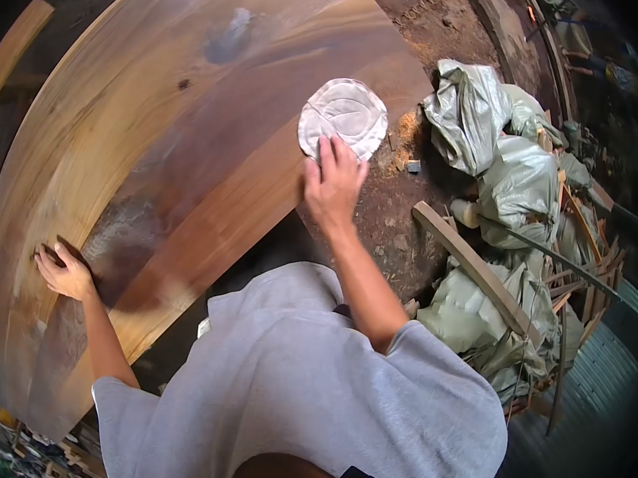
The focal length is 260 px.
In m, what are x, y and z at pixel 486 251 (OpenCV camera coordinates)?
(1.316, 0.082, 1.702)

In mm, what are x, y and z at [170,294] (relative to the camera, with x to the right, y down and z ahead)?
(-297, 111, 446)

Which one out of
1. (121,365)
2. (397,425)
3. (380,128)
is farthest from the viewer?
(380,128)

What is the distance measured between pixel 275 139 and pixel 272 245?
31.0 centimetres

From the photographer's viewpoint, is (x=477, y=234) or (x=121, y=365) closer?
(x=121, y=365)

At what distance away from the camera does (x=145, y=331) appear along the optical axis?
1.501ft

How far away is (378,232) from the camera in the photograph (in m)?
1.596

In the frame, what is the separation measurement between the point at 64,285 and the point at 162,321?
23.9 centimetres

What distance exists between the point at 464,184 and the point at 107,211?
191.9 cm

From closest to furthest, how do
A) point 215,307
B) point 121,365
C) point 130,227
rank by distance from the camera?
1. point 121,365
2. point 130,227
3. point 215,307

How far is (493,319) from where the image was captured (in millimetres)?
1186

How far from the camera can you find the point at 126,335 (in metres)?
0.444

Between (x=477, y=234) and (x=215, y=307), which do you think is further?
(x=477, y=234)

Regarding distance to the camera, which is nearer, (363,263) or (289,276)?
(363,263)

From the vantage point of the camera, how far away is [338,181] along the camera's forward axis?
16.10 inches

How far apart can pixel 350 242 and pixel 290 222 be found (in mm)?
264

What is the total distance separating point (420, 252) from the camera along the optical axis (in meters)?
1.777

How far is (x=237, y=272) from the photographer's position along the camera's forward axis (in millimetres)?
622

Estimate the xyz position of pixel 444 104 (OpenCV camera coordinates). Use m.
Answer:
(0.727, -0.755, 1.183)

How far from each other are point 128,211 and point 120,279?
0.148m

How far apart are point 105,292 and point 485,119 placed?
1.851 m

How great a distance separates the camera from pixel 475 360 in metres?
1.389

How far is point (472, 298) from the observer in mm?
1237
